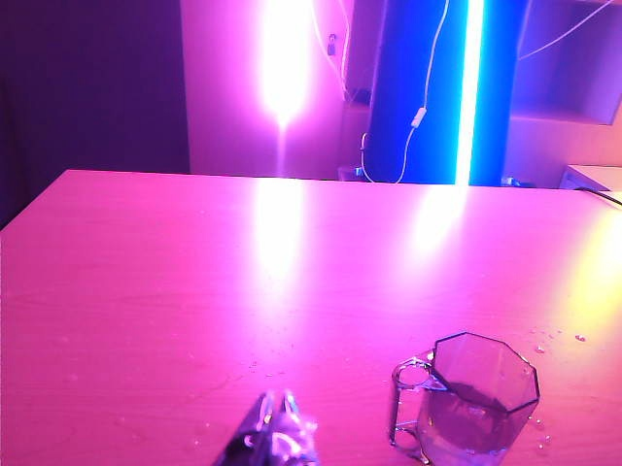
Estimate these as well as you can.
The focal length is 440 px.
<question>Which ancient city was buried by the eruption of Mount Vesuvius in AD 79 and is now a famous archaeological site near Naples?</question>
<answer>The city was Pompeii.</answer>
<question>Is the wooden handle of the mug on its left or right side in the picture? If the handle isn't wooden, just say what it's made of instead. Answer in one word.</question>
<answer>Glass</answer>
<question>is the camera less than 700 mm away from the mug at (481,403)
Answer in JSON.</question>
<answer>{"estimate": true}</answer>
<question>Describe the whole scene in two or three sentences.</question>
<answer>A clear glass mug with a handle sits near the front of a large table that looks pink under colored lighting, with a few drops of liquid beside it. Behind the table are bright vertical lights, one pinkish-purple and one blue, with thin white cords hanging nearby. The tip of a gripper pokes in at the bottom edge.</answer>
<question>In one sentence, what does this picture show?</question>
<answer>It shows a clear mug on a table lit by vivid pink and blue lights, with the tip of a gripper at the bottom.</answer>
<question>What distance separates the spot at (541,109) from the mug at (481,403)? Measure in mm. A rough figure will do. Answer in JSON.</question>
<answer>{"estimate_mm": 1597}</answer>
